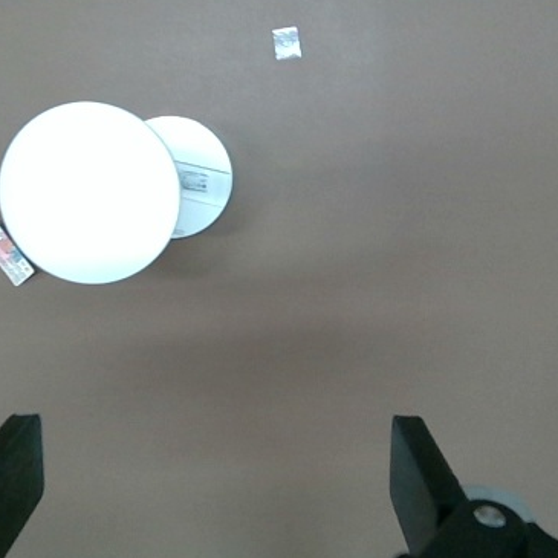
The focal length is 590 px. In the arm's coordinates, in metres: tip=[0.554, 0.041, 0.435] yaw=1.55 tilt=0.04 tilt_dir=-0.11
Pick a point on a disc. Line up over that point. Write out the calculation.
Disc: pixel (90, 191)
Going straight down, the gripper lands at: (247, 210)
Gap right in the picture ≈ -0.095 m
Gap up in the picture ≈ 0.045 m
Picture right, in the arm's axes = (cos(yaw), sin(yaw)) = (cos(1.55), sin(1.55)) = (0.021, 1.000)
Picture up, in the arm's axes = (-sin(yaw), cos(yaw)) = (-1.000, 0.021)
Move = gap right × picture right + gap up × picture up = -0.095 × (0.021, 1.000) + 0.045 × (-1.000, 0.021) = (-0.047, -0.094) m
Target = tip + move = (0.554, 0.041) + (-0.047, -0.094) = (0.507, -0.053) m
Length of the move = √((-0.047)² + (-0.094)²) = 0.105 m
Lined up before the move (within 0.02 m)? 0.105 ≥ 0.02, so no
